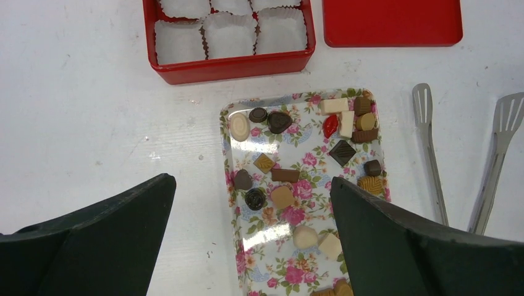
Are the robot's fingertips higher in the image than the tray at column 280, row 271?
yes
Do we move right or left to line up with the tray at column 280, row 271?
right
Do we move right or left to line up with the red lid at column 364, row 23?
right
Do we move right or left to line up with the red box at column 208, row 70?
left
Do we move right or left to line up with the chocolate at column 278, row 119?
right
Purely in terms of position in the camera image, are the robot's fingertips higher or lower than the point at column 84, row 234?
higher
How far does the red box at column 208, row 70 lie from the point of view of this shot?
32.9 cm
